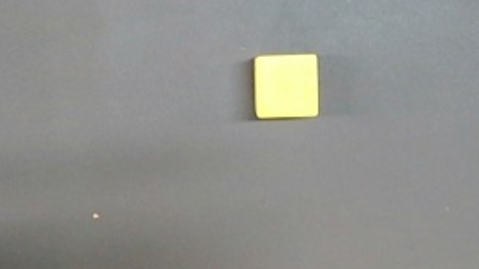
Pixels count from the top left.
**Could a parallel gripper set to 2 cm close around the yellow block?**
No.

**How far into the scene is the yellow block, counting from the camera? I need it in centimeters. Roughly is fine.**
Around 55 cm.

